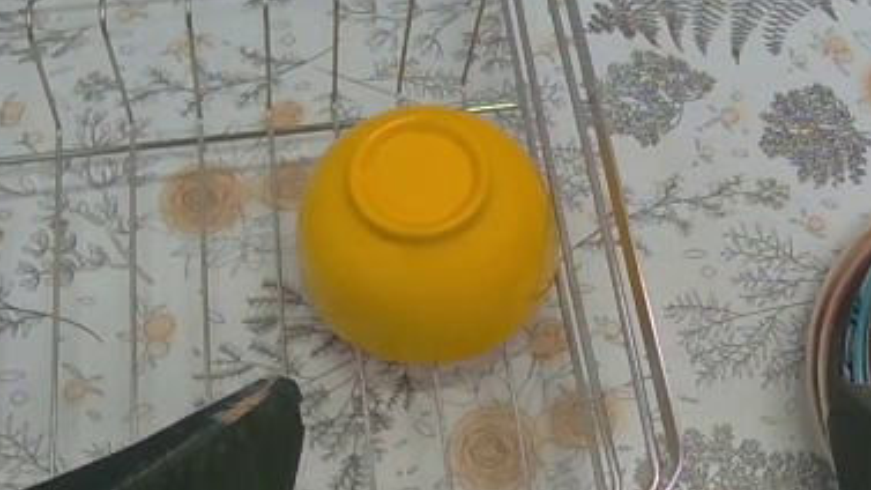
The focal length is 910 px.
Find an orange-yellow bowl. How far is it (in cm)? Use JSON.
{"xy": [423, 216], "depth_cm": 33.1}
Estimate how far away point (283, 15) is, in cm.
46.9
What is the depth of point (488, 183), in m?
0.339
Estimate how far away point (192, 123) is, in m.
0.438
